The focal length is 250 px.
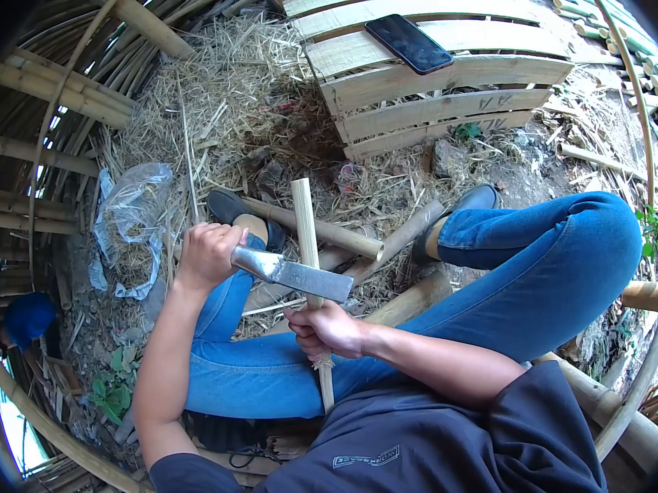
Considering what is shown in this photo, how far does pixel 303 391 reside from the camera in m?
0.37

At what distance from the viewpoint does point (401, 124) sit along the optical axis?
0.51 meters

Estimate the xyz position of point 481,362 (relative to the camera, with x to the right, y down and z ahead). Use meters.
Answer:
(0.188, 0.143, 0.247)

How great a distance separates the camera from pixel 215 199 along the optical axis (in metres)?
0.68

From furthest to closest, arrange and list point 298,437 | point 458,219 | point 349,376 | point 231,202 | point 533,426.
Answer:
point 231,202 → point 298,437 → point 458,219 → point 349,376 → point 533,426

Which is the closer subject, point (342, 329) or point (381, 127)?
point (342, 329)

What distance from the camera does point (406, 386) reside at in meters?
0.33

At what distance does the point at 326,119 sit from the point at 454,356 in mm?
678

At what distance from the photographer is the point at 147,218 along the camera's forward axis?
722 millimetres

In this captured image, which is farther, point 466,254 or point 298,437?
point 298,437

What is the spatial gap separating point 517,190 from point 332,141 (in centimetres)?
56.2

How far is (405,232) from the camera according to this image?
0.58 meters

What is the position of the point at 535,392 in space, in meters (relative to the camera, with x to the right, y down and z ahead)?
(0.210, 0.147, 0.159)

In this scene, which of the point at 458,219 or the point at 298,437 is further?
the point at 298,437

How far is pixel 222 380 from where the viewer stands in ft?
1.09

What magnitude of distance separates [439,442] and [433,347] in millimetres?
132

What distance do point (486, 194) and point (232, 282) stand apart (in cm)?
62.3

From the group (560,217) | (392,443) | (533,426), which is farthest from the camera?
(560,217)

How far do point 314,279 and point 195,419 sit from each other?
0.71 meters

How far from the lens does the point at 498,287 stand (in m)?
0.28

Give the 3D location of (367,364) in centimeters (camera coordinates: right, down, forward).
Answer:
(6.5, 19.8, 38.8)

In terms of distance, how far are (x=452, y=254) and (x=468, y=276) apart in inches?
7.08

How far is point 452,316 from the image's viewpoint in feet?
1.12
